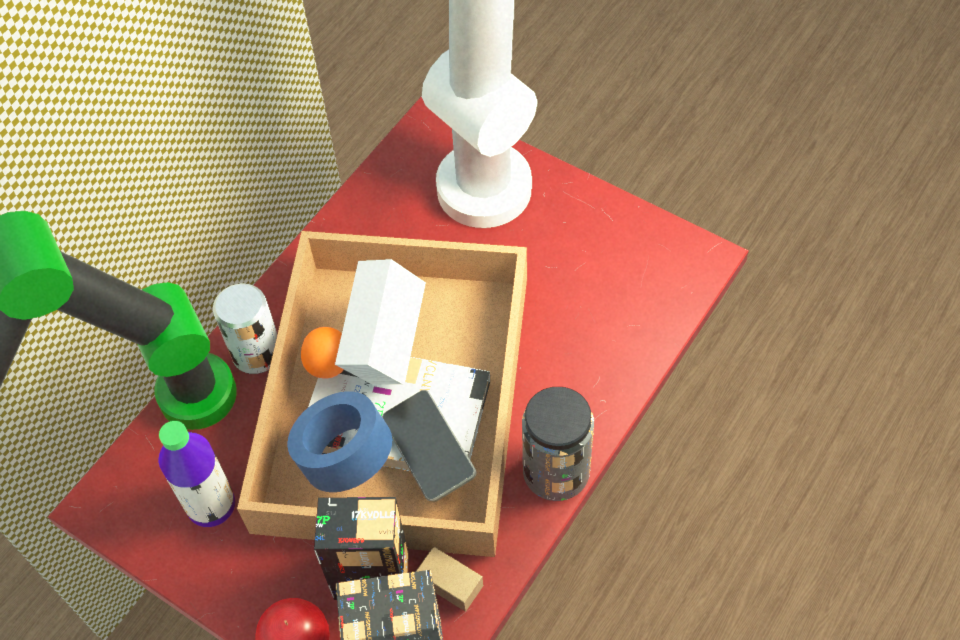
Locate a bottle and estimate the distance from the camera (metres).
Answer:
(195, 475), 1.438 metres

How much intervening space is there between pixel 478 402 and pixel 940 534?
1230mm

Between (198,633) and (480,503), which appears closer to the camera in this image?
(480,503)

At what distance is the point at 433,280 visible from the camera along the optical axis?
1.727m

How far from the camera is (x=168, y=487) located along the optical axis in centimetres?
158.2

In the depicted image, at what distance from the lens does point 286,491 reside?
1.570 meters

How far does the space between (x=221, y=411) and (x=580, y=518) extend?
3.349ft

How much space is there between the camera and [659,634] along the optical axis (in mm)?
2324

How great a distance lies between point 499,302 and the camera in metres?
1.705

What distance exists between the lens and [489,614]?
1.481 meters

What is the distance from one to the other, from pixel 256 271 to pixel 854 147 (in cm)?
146.0

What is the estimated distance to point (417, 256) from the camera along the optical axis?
1691 mm

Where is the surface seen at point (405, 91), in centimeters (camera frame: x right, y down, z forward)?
(-17.8, -54.7, 304.3)

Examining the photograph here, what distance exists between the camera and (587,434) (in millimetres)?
1444

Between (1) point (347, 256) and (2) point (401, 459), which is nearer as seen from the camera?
(2) point (401, 459)

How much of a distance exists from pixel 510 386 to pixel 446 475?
13.6 cm

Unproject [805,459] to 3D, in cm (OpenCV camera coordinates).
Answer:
(63.9, 27.4, 249.7)

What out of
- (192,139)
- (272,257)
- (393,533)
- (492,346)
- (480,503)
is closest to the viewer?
(393,533)
